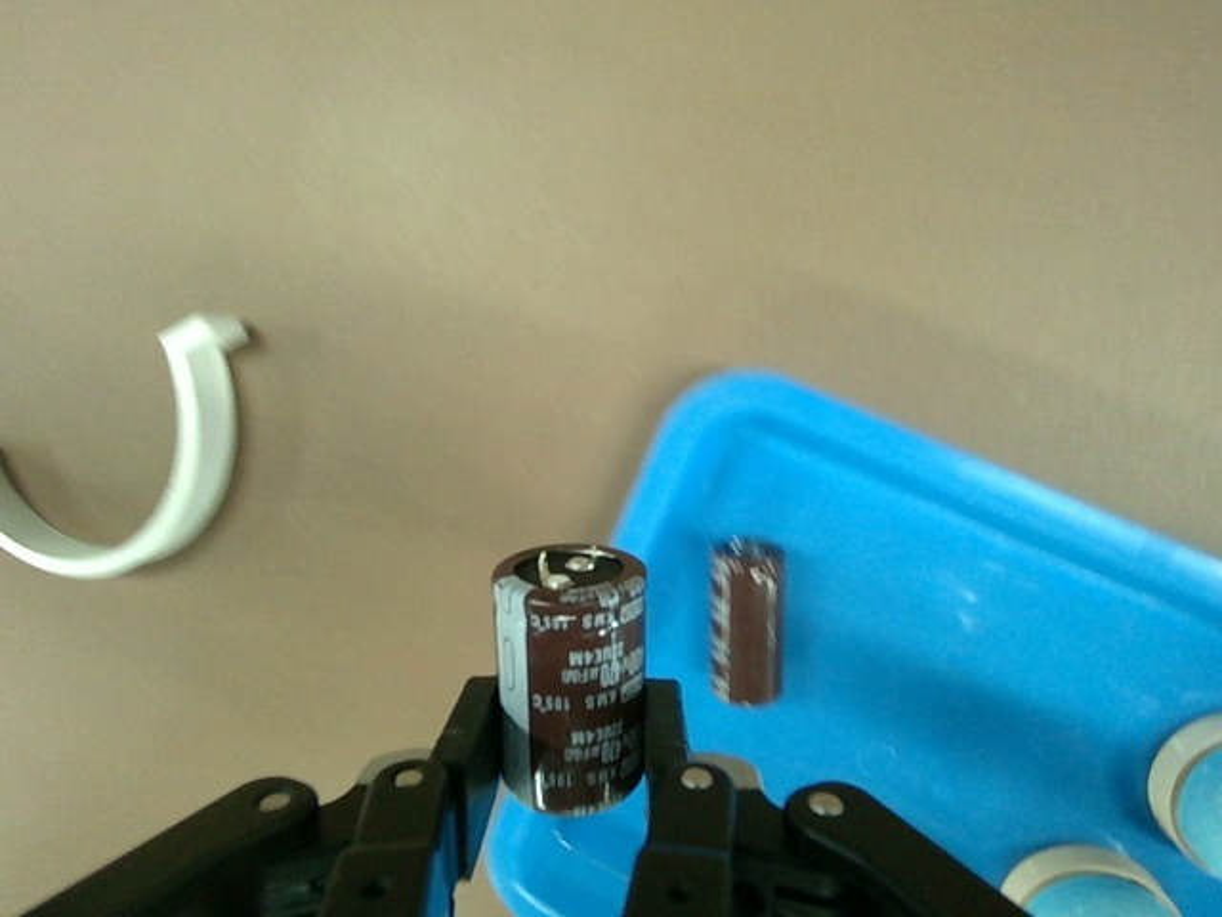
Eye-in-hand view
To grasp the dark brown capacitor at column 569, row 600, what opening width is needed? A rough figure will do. roughly 3 cm
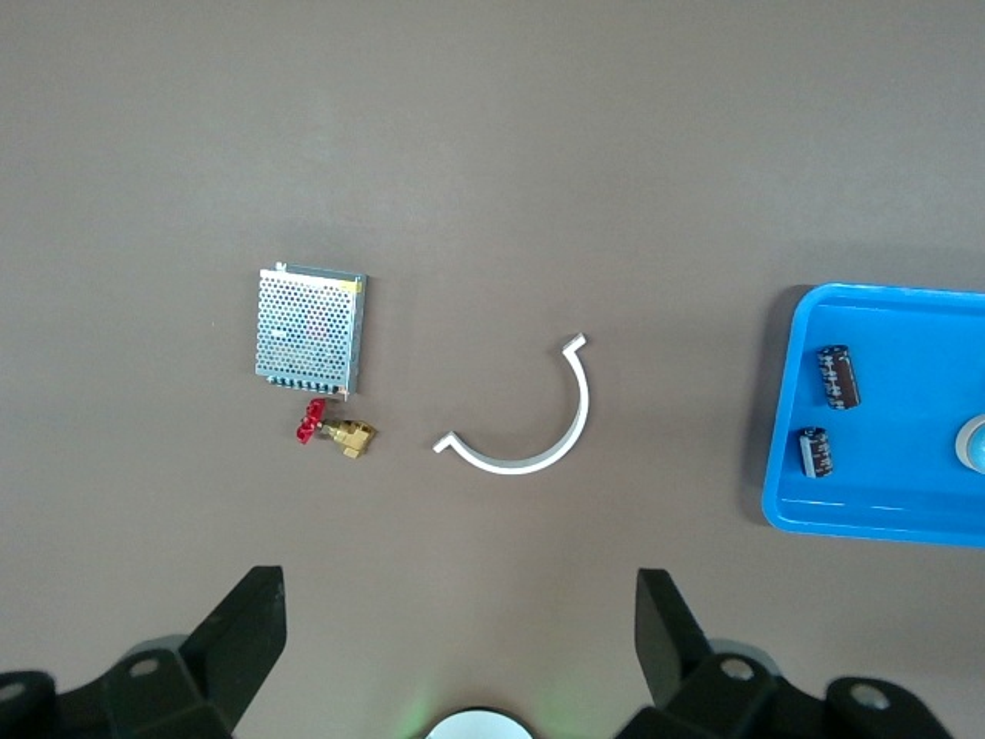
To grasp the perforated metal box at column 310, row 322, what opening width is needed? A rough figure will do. roughly 10 cm
